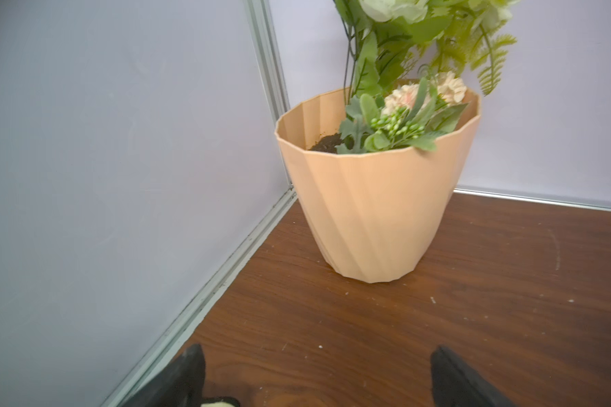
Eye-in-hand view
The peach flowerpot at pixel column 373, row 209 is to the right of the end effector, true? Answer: yes
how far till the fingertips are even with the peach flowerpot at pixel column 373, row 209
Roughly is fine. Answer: approximately 12 cm
